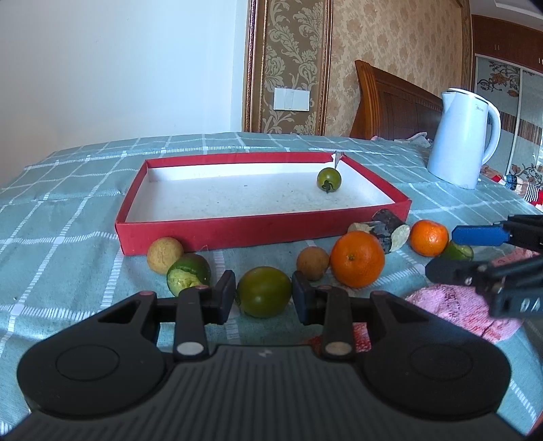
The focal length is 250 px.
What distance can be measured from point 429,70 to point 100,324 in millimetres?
2228

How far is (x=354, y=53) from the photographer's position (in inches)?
40.42

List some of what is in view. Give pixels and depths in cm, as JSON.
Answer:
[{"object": "white kettle", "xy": [463, 137], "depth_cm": 42.3}, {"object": "red tray", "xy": [261, 230], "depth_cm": 21.7}, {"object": "checked green cloth", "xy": [61, 217], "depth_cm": 24.0}, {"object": "larger green tomato", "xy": [264, 291], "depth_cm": 13.7}, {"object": "cut green fruit", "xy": [188, 274], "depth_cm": 15.3}, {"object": "pink towel", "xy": [465, 312], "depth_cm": 13.6}]

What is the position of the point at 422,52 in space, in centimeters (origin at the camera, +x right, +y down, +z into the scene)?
(115.4, -119.1, 129.2)

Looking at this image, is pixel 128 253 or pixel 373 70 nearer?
pixel 128 253

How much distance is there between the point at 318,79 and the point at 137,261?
1025 millimetres

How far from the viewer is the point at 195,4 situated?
638mm

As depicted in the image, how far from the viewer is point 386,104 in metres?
1.14

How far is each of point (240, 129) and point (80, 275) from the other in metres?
0.81

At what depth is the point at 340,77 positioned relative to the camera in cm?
105.3

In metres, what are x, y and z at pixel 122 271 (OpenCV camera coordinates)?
(-0.117, 0.047, 0.180)

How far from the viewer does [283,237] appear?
0.749 ft

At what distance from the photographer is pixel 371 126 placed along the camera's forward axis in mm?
1088

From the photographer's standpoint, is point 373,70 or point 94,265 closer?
point 94,265

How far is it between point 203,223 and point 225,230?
1.9 cm

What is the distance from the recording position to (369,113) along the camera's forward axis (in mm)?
1074

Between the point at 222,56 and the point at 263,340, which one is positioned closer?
the point at 263,340

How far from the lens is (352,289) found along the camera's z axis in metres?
0.18
